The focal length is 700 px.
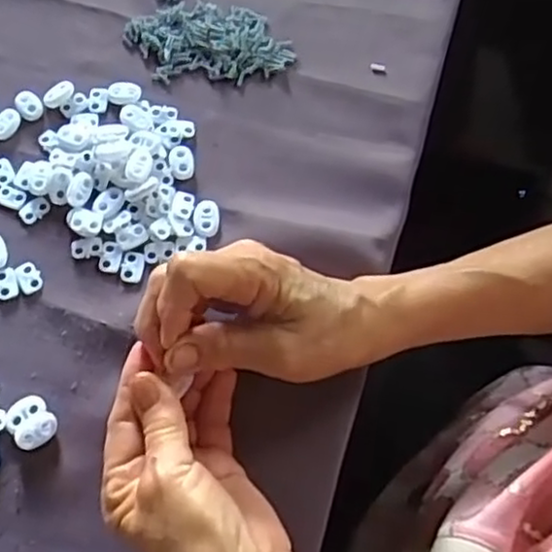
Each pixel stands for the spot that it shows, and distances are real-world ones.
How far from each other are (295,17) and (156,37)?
0.332 ft

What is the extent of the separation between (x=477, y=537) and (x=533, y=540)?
3.2 cm

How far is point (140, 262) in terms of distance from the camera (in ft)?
1.348

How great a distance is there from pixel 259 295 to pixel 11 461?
0.522 ft

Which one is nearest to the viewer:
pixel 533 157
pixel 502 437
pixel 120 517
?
pixel 120 517

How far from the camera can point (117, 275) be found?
0.408m

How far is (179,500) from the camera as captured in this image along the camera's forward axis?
0.307 m

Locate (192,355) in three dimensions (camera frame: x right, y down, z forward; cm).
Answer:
(-4.1, 3.7, 34.1)

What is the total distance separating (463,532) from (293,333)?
0.114 meters

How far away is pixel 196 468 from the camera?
32.2 cm

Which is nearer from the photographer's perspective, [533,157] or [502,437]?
[502,437]

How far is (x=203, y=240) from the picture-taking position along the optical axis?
41.8 centimetres

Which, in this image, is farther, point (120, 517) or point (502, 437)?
point (502, 437)

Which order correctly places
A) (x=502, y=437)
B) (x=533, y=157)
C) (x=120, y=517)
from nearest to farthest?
(x=120, y=517) < (x=502, y=437) < (x=533, y=157)

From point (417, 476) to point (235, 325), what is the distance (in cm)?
18.5

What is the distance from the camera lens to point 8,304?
395mm

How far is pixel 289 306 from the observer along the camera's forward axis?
33.7cm

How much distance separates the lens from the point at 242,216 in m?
0.427

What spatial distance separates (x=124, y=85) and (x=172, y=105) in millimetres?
35

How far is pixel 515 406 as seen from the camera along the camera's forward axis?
454 millimetres

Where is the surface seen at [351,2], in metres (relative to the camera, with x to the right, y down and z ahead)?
(0.054, -0.200, 0.502)

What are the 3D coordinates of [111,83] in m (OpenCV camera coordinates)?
(-0.115, -0.134, 0.465)
